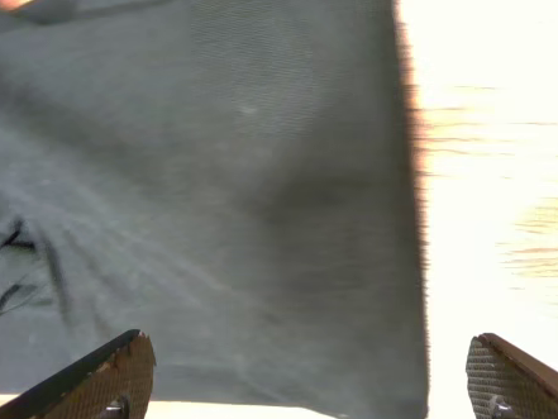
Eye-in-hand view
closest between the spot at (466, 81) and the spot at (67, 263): spot at (466, 81)
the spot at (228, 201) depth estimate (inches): 8
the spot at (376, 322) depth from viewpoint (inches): 8
